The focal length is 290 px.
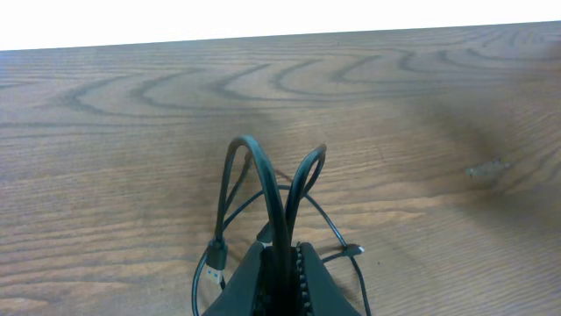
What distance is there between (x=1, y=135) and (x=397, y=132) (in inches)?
20.87

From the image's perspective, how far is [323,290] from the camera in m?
0.064

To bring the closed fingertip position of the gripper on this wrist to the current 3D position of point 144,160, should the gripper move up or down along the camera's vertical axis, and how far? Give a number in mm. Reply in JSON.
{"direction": "up", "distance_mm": 31}

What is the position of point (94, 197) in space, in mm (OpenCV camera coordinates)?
(-220, 45, 330)

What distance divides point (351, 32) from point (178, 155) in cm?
38.0

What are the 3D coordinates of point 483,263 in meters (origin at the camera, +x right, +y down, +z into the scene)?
(0.262, 0.138, 0.368)

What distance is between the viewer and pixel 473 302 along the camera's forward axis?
0.345 m

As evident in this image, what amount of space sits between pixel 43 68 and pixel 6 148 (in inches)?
5.02

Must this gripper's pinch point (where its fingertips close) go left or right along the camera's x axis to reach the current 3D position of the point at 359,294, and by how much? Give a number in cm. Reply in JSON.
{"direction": "right", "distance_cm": 9.0}

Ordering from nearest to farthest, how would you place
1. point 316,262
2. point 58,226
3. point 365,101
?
point 316,262, point 58,226, point 365,101

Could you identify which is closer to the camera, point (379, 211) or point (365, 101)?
point (379, 211)

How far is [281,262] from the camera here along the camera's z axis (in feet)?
0.276

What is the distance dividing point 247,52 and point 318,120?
166 mm

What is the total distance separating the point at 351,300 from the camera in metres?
0.325

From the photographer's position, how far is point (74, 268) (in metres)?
0.296

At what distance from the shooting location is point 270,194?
3.66 inches

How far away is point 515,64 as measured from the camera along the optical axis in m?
0.560

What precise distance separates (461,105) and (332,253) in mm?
352

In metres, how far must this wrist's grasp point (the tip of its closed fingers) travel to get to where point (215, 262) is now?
0.249

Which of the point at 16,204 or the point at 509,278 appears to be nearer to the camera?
the point at 16,204

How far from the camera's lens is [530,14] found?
61.2 centimetres

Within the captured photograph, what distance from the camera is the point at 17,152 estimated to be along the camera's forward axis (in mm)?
339

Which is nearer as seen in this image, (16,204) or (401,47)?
(16,204)

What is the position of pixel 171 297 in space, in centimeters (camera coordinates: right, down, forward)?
(-11.8, 14.6, 29.8)

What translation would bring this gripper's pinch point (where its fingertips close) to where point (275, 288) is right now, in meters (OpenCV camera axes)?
(-0.001, 0.004, -0.013)

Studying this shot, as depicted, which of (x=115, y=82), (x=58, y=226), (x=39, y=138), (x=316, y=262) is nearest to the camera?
(x=316, y=262)

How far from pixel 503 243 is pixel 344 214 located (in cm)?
22.8
